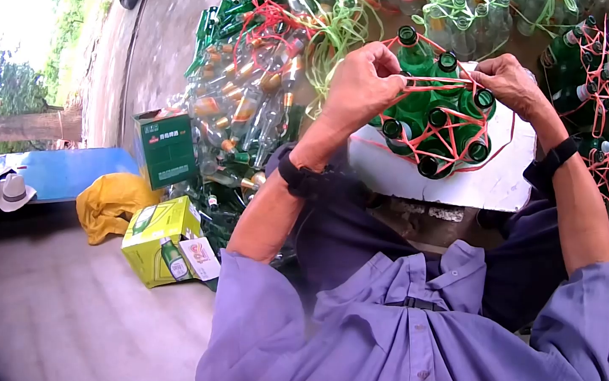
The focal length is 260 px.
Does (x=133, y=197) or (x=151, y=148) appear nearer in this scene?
(x=151, y=148)

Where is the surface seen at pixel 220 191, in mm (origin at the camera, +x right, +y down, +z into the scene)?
(-343, 7, 1031)

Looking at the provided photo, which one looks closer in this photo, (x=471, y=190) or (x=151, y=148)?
(x=471, y=190)

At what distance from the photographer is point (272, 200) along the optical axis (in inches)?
12.12

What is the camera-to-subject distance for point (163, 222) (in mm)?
880

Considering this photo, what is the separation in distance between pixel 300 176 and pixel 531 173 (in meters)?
0.325

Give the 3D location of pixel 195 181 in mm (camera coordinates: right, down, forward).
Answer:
(-549, -34, 1233)

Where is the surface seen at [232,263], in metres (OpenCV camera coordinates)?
(-0.091, 0.092, 0.311)

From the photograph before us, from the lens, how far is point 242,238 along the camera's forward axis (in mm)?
329

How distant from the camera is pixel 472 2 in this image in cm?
41.4

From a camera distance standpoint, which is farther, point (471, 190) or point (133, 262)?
point (133, 262)

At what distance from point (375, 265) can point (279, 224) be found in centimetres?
23.0

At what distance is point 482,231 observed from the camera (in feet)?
2.115

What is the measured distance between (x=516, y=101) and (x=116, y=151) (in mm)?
2868

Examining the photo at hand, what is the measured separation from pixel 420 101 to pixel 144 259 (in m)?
0.996

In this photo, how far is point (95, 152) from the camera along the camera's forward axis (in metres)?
2.195

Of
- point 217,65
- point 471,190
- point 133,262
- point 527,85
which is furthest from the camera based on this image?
point 217,65

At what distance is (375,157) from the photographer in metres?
0.606

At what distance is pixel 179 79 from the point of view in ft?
4.540

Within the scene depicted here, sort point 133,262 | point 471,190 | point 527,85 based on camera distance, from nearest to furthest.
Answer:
point 527,85
point 471,190
point 133,262

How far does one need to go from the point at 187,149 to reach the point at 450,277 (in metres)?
0.982

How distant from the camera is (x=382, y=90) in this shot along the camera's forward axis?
0.827 feet

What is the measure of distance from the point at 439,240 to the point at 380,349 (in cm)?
59.0
